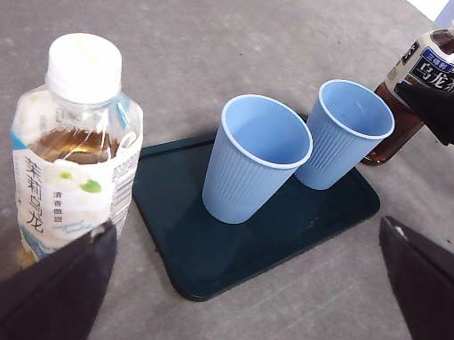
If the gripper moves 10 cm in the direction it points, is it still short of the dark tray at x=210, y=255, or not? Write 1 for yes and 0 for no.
1

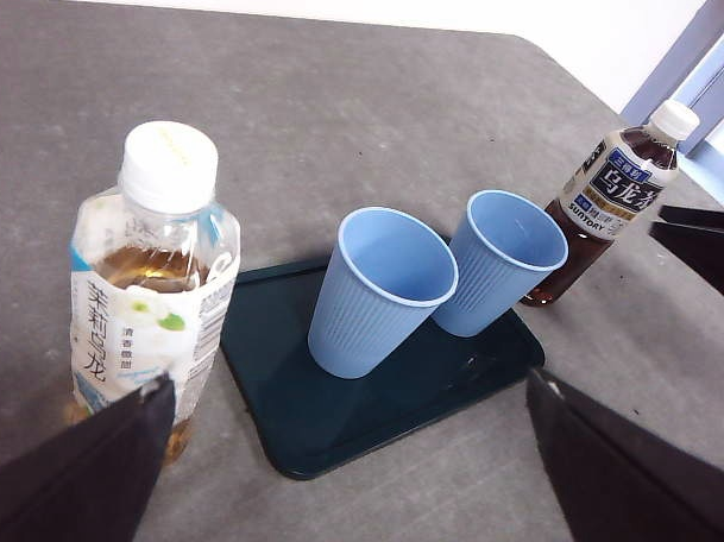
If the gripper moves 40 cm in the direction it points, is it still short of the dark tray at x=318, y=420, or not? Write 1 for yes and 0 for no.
0

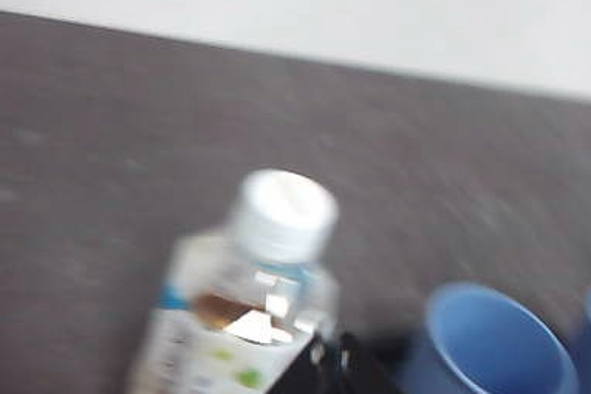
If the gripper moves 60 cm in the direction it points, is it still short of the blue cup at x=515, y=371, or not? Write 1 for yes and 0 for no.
0

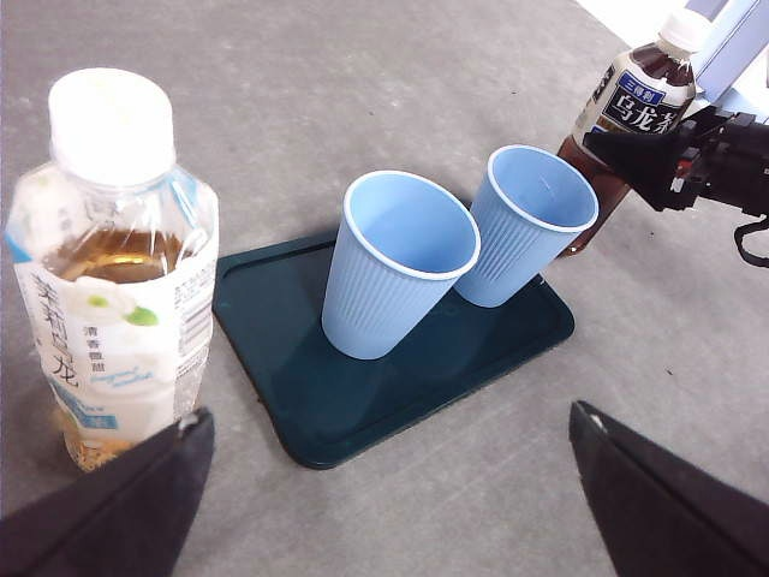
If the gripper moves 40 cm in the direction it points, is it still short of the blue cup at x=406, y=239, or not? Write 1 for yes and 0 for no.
0

